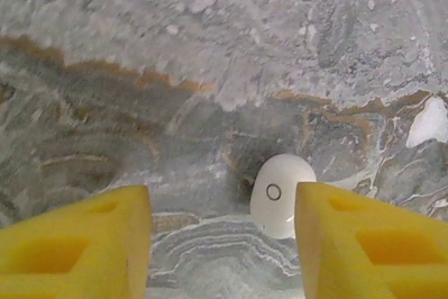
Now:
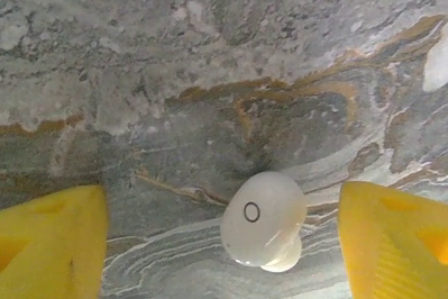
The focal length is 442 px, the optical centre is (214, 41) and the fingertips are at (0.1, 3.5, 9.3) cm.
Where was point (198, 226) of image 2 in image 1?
[240, 218]
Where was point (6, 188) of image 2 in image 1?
[128, 132]
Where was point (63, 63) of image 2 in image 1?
[221, 38]
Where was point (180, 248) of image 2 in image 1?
[218, 238]
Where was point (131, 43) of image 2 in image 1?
[267, 40]
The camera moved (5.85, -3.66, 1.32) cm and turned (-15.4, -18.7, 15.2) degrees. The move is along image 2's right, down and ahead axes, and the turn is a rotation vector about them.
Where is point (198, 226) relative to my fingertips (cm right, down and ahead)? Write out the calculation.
Match in image 1: (240, 218)
Lens distortion: small
Without the rotation = (240, 218) rotated by (15.4, 18.7, -15.2) degrees = (418, 68)
Disparity in x = 418 - 198 = 220 px
Pixels from centre = 418 - 214 = 204 px
Depth = (focal length * move right - pixels from centre * move ahead) / disparity = (442 * 5.85 - 204 * 1.32) / 220 = (2585.7 - 269.28) / 220 = 2316.42 / 220 = 10.5 cm
Right of the camera = (x - centre x) * depth / focal length = (198 - 214) * 10.5 / 442 = -0.4 cm
Down from the camera = (y - centre y) * depth / focal length = (226 - 41) * 10.5 / 442 = 4.4 cm
Offset = (right, down, depth) - fingertips = (-0.4, 4.4, 10.5) - (0.1, 3.5, 9.3) = (-0.5, 0.9, 1.2) cm
Is that point where the fingertips would close? maybe
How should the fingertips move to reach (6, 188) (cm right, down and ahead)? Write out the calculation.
Match in image 1: (128, 132)
Lens distortion: small
Without the rotation = (128, 132) rotated by (15.4, 18.7, -15.2) degrees = (284, 12)
Disparity in x = 284 - 6 = 278 px
Pixels from centre = 284 - 214 = 70 px
Depth = (focal length * move right - pixels from centre * move ahead) / disparity = (442 * 5.85 - 70 * 1.32) / 278 = (2585.7 - 92.4) / 278 = 2493.3 / 278 = 9.0 cm
Right of the camera = (x - centre x) * depth / focal length = (6 - 214) * 9.0 / 442 = -4.2 cm
Down from the camera = (y - centre y) * depth / focal length = (188 - 41) * 9.0 / 442 = 3.0 cm
Offset = (right, down, depth) - fingertips = (-4.2, 3.0, 9.0) - (0.1, 3.5, 9.3) = (-4.3, -0.5, -0.3) cm
Is that point where the fingertips would close? maybe
